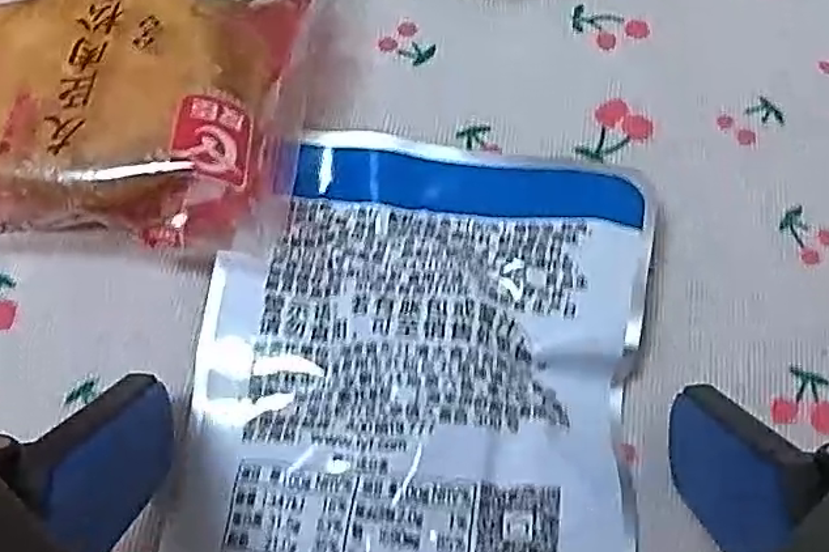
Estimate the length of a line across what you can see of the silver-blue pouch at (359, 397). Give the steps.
Actual span ≈ 7.2 cm
Edges: (194, 391), (621, 409)
Span in the image = sqrt((621 - 194)^2 + (409 - 391)^2) = 427 px
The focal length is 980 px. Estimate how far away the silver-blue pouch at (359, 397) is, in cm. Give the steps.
Distance from the camera = focal length * actual span / span in the image = 980 * 7.2 / 427 = 16.5 cm
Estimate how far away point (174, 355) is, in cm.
16.4
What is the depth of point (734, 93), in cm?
19.8
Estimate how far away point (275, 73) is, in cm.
17.5
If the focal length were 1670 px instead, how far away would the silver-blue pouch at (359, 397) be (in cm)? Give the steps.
Distance from the camera = focal length * actual span / span in the image = 1670 * 7.2 / 427 = 28.2 cm
